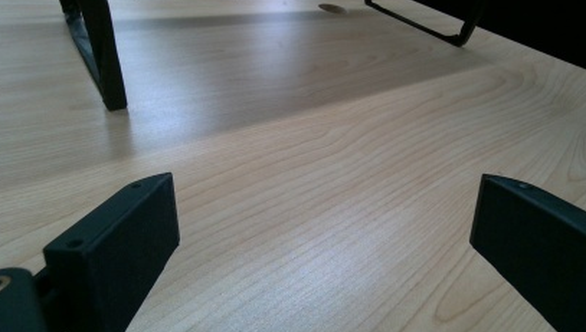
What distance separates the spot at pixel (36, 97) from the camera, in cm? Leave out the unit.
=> 24.7
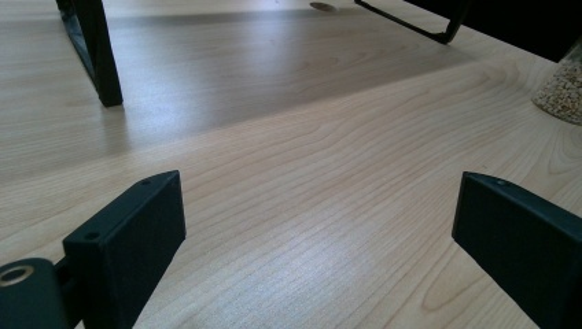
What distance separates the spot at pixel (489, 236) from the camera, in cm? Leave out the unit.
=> 8.0
